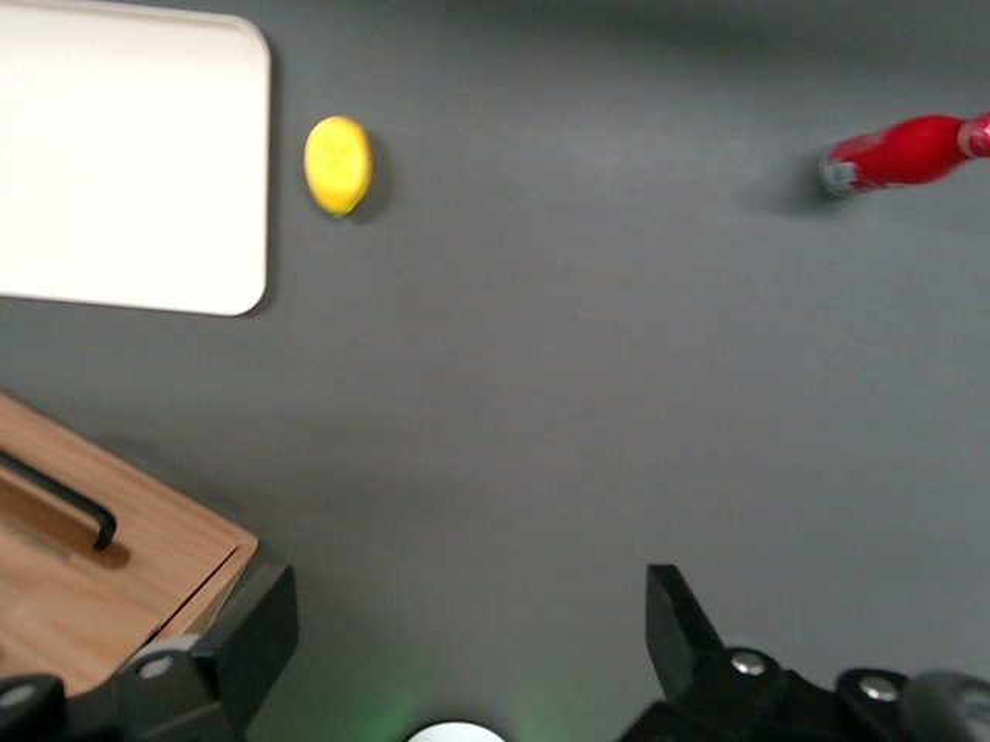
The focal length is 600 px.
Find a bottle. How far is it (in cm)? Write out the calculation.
Position in the image: (919, 150)
Opposite edges: (899, 123), (914, 185)
Span in the image = sqrt((914 - 899)**2 + (185 - 123)**2) = 64 px
Real span ~ 5.0 cm
Depth = focal length * real span / span in the image = 600 * 5.0 / 64 = 46.9 cm
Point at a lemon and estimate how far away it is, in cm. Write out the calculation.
Position in the image: (337, 150)
Opposite edges: (337, 116), (337, 215)
Span in the image = 215 - 116 = 99 px
Real span ~ 8.6 cm
Depth = focal length * real span / span in the image = 600 * 8.6 / 99 = 52.1 cm
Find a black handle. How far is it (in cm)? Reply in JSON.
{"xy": [104, 518], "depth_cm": 50.0}
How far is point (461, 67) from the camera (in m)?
0.554
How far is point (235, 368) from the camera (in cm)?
60.7
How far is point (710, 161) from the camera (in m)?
0.572
